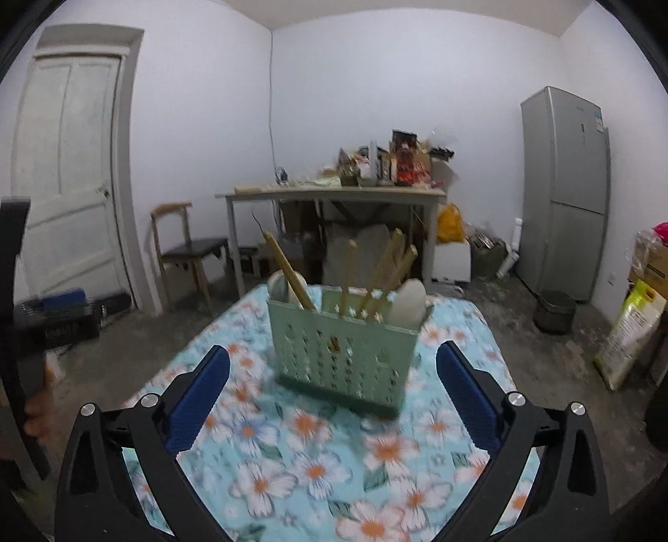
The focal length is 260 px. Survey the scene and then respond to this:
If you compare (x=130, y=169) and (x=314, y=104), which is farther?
(x=314, y=104)

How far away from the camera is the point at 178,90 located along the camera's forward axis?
124.7 centimetres

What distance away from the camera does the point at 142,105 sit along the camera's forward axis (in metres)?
1.031

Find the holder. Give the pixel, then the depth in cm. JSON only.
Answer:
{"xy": [347, 350], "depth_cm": 28.5}

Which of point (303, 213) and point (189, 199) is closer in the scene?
point (189, 199)

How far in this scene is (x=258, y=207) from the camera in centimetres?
239.1

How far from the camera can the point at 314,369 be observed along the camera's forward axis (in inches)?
12.46

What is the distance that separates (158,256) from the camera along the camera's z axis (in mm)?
1333

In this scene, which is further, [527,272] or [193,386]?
[527,272]

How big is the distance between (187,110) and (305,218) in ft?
4.385

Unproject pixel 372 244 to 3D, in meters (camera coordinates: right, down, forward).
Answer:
(0.266, -0.202, 1.644)

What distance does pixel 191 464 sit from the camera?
0.666 ft

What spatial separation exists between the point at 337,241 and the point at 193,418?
151.8 cm

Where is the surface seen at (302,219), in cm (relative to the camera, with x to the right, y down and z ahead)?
(-23.6, -46.1, 205.1)

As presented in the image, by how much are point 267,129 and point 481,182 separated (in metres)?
2.176

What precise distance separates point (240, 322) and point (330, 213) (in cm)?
192.4

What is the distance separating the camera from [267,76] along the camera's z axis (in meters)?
2.128

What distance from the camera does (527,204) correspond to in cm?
164.8
